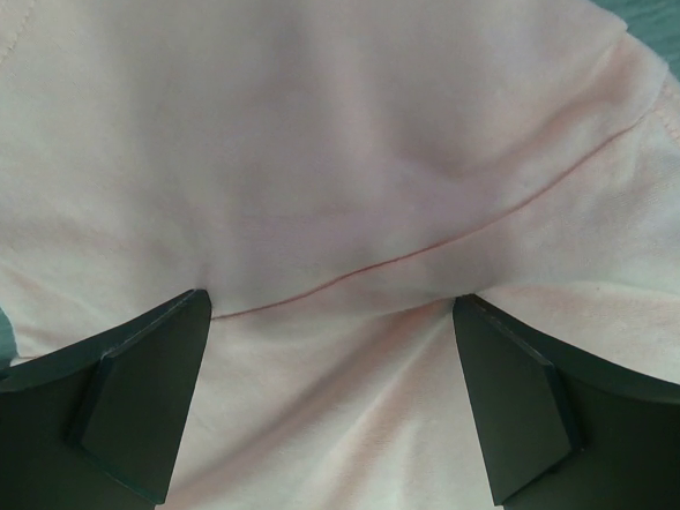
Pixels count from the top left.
Q1. Report the depth value at the surface at 391,350.
[1] 34.7 centimetres
[2] 16.1 centimetres
[3] 23.6 centimetres
A1. 2

Q2. The surface at 221,250 and the surface at 391,350: distance?
[1] 22.3 centimetres
[2] 12.4 centimetres
[3] 3.8 centimetres
[4] 6.9 centimetres
A2. 4

Q3. Work out how far the surface at 181,88 is from the camera's viewpoint.
[1] 13.4 centimetres
[2] 6.9 centimetres
[3] 26.0 centimetres
A3. 1

Q4. Which one's nearer, the surface at 615,301 or the surface at 435,54?
[1] the surface at 435,54
[2] the surface at 615,301
A4. 1

Q5. Range to the surface at 472,70?
[1] 8.9 centimetres
[2] 12.7 centimetres
A5. 2

Q6. Checking: how far is the surface at 9,49 from my camera right now?
[1] 38.5 centimetres
[2] 22.6 centimetres
[3] 13.2 centimetres
[4] 7.8 centimetres
A6. 3

